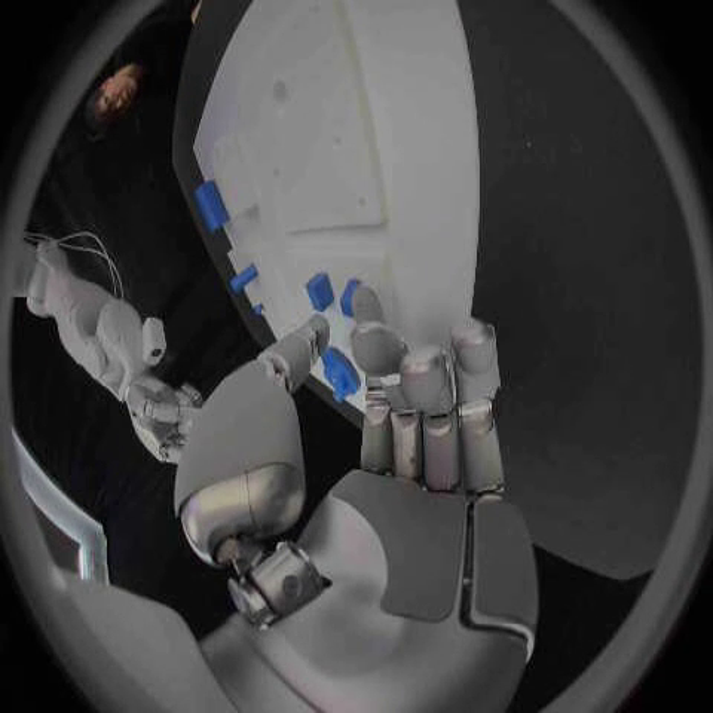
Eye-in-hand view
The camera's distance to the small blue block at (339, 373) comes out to 23.6 centimetres.
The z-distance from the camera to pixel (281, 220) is 15.3 centimetres.
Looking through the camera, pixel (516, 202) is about 6.2 centimetres away.
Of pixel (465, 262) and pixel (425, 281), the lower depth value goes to pixel (465, 262).
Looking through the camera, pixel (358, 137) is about 7.7 centimetres away.
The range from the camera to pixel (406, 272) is 11.9 centimetres.
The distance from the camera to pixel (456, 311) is 11.2 centimetres.
